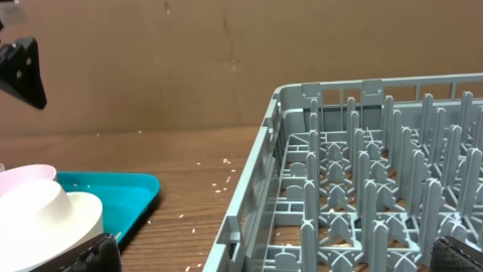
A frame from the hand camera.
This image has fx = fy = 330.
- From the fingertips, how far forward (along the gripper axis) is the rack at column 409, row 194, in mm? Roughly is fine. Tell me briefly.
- Approximately 214 mm.
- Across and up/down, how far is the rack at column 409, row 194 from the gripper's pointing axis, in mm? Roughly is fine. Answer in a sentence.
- The gripper should go 141 mm right and 131 mm down.
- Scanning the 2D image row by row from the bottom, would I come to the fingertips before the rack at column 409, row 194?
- Yes.
